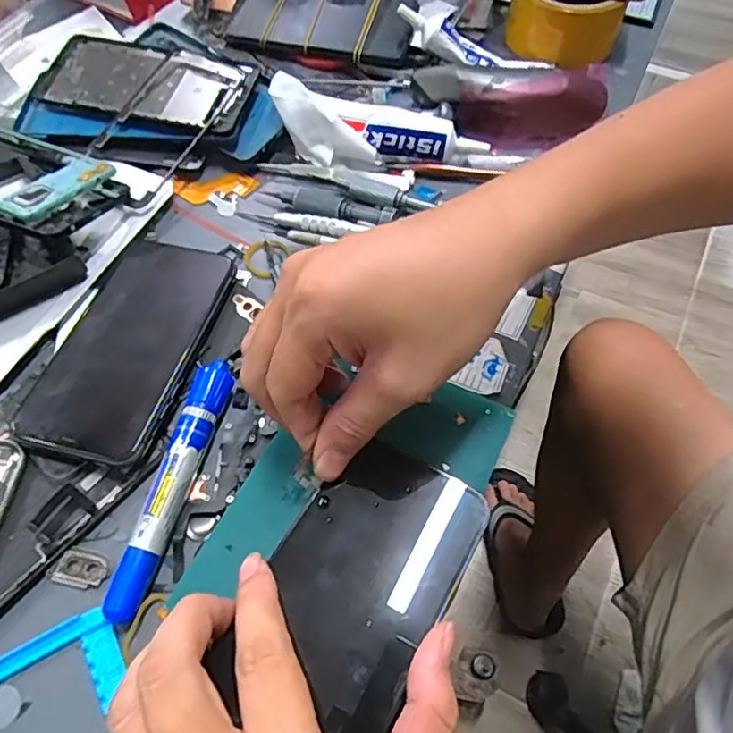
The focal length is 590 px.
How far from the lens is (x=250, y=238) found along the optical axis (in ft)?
1.297

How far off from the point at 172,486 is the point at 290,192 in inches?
8.68

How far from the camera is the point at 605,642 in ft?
3.031

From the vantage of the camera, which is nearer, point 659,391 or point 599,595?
point 659,391

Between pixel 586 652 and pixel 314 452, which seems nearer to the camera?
pixel 314 452

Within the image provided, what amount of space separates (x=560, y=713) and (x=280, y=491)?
0.741 metres

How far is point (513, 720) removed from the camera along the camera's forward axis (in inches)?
33.88

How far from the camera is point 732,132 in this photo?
11.13 inches

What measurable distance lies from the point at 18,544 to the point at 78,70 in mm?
361

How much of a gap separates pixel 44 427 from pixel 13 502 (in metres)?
0.039

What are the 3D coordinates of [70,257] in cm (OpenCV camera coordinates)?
(-18.0, -6.6, 35.9)

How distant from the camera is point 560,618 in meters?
0.905

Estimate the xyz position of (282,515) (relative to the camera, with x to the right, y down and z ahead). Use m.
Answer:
(-0.040, 0.071, 0.283)

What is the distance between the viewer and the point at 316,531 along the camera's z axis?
10.74 inches

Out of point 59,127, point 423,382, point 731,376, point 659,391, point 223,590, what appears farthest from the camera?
point 731,376

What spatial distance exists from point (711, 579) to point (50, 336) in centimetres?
55.2

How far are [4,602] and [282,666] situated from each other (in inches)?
5.93

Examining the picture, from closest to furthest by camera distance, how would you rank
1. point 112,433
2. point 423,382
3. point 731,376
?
1. point 423,382
2. point 112,433
3. point 731,376

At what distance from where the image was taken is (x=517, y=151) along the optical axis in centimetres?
45.3

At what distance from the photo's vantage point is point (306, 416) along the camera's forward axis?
26.7 cm

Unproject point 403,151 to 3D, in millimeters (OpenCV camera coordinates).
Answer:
(27, -155, 424)

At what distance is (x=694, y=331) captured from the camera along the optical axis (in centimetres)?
123.1

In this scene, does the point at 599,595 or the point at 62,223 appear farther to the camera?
the point at 599,595
